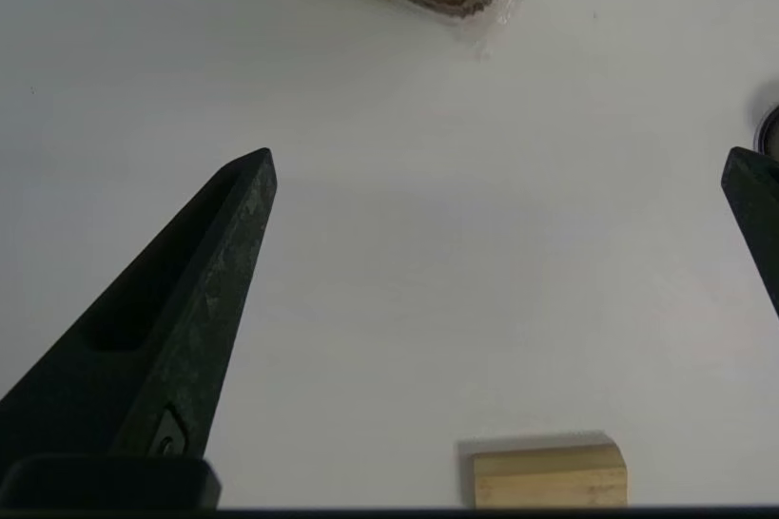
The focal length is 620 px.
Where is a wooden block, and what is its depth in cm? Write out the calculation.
Position in the image: (544, 478)
Endpoints: (474, 477), (627, 475)
Span in pixels = √((627 − 474)² + (477 − 475)²) = 153 px
Actual span ≈ 6.0 cm
Depth = focal length × actual span ÷ span in pixels = 620 × 6.0 ÷ 153 = 24.3 cm
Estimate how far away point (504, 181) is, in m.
0.233
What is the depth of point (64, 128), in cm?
22.5
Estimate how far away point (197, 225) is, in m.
0.096
